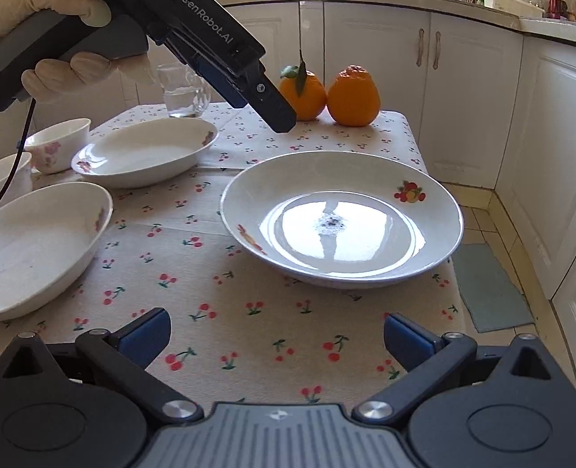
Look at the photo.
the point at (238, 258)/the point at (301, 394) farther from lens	The point at (238, 258).
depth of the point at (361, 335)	181 mm.
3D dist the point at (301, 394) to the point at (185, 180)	254 mm.
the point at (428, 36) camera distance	941 mm.
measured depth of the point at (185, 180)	335 mm.
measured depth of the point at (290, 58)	1110 mm.
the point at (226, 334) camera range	183 mm.
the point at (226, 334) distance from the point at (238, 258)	68 mm.
